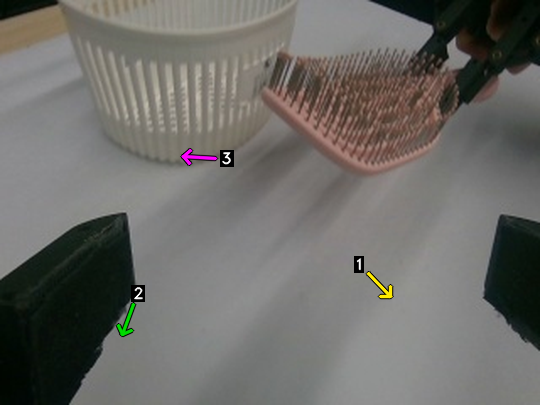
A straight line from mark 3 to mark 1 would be 6.6 inches long.
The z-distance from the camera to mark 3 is 10.3 inches.
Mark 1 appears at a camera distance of 8.8 inches.
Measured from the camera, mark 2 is 7.5 inches away.
